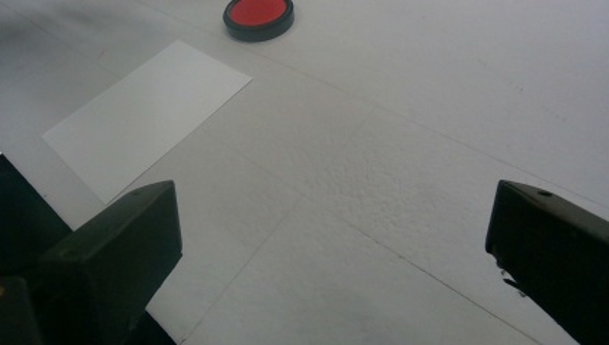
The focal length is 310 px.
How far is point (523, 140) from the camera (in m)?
0.205
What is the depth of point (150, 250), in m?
0.073
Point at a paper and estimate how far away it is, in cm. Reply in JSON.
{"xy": [119, 132], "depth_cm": 24.7}
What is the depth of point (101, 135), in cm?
24.8
